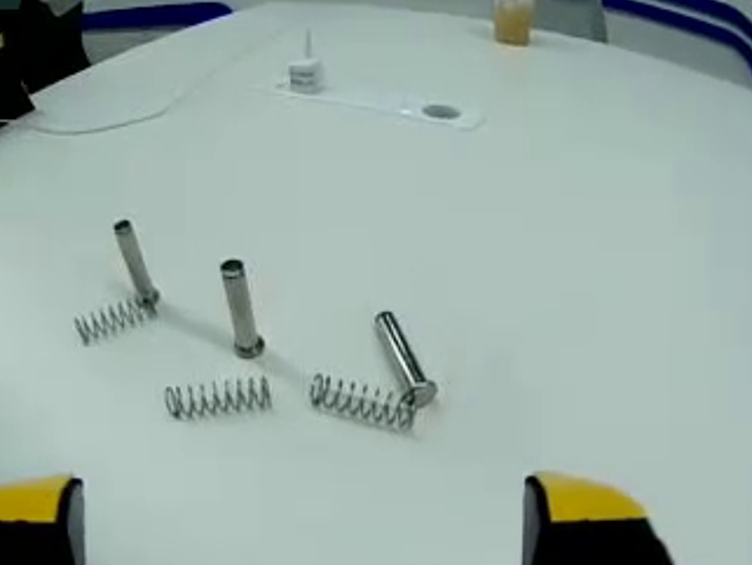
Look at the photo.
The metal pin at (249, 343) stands 5.7 centimeters high.
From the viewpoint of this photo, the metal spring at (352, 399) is 23.2 centimeters away.
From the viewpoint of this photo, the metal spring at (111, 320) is 29.1 centimeters away.
